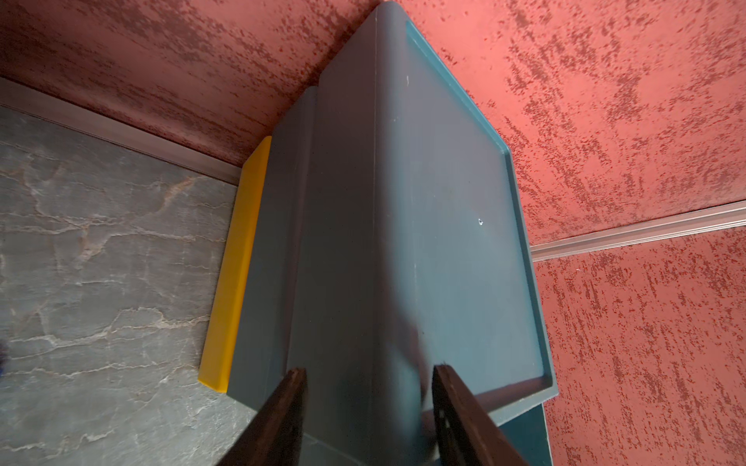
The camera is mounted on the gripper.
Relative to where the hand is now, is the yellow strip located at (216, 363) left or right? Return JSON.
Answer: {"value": "left"}
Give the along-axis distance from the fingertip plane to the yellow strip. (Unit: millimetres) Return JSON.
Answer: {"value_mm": 71}
